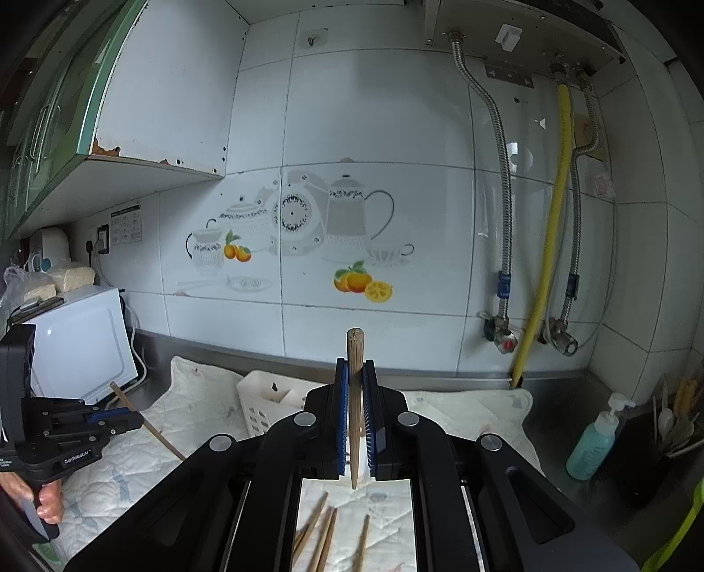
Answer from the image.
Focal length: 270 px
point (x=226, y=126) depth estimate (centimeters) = 41.5
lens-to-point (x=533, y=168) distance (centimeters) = 35.4
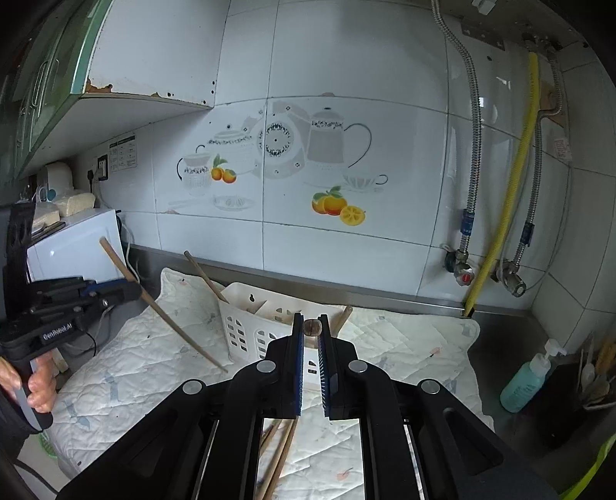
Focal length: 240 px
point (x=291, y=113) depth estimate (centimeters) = 37.2
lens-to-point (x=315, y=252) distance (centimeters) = 47.2
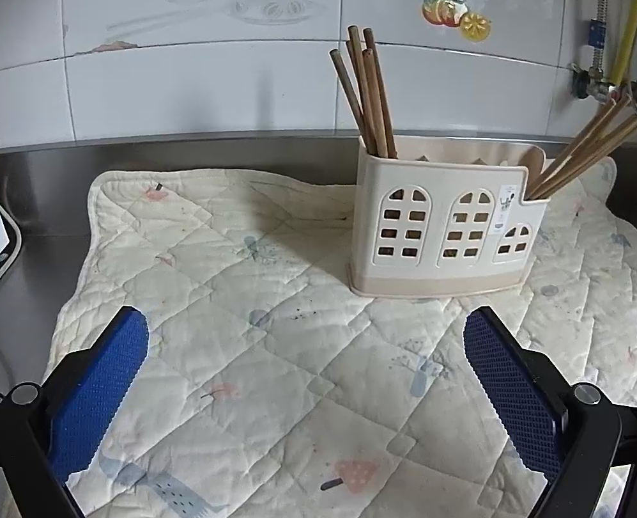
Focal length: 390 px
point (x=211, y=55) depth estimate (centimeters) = 38.6
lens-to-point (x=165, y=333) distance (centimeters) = 32.5
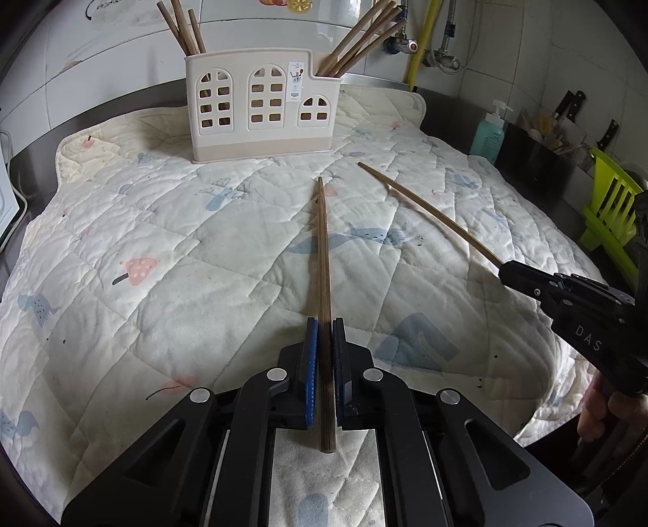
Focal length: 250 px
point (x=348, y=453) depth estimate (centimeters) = 8.6
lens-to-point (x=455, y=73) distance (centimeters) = 46.7
